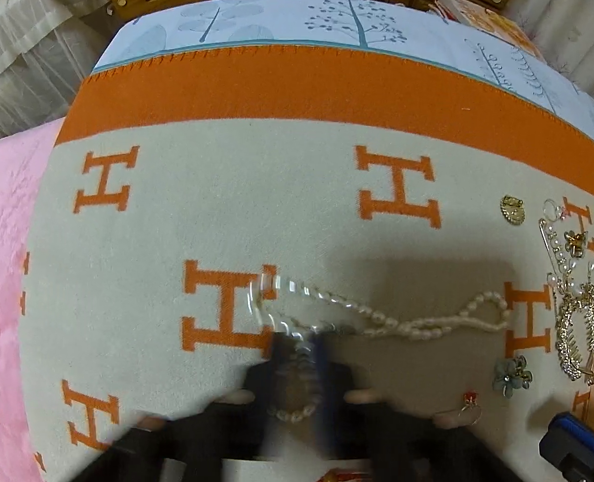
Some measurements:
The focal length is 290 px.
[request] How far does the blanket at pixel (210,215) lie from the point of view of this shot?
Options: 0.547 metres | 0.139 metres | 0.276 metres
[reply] 0.139 metres
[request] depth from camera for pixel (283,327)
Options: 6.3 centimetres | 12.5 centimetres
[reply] 12.5 centimetres
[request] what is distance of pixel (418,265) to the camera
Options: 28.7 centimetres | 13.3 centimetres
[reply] 13.3 centimetres
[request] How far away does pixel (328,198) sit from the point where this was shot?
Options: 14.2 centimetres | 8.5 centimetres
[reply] 14.2 centimetres
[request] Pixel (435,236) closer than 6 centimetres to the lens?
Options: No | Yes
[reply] No
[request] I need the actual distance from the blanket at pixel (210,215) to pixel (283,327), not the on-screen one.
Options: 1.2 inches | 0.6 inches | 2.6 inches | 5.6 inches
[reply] 2.6 inches
